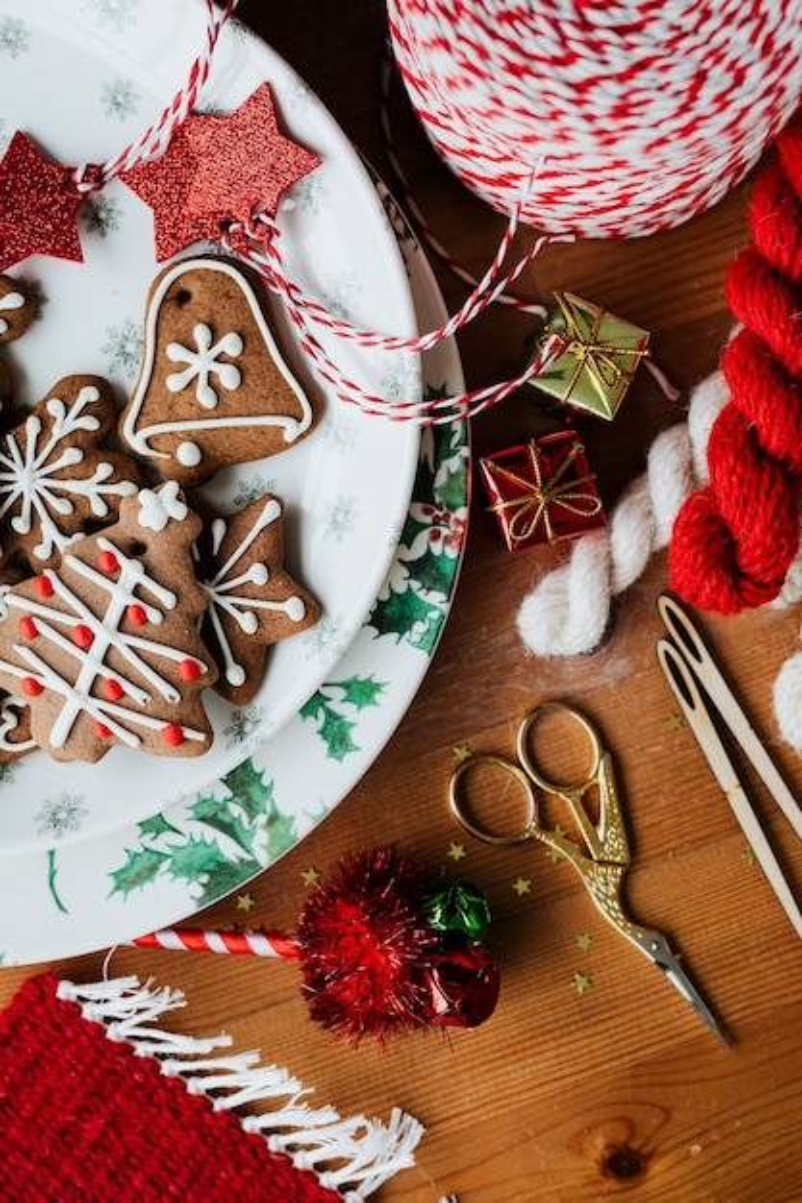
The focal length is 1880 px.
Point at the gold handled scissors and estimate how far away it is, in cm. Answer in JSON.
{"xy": [595, 836], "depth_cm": 49.2}
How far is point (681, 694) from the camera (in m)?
0.488
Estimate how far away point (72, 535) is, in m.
0.465
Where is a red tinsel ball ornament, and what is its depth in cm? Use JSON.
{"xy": [368, 948], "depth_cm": 46.8}
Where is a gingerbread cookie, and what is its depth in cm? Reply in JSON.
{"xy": [212, 375], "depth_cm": 45.6}
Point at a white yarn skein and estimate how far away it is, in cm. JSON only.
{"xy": [622, 539], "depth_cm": 47.2}
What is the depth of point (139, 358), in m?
0.469
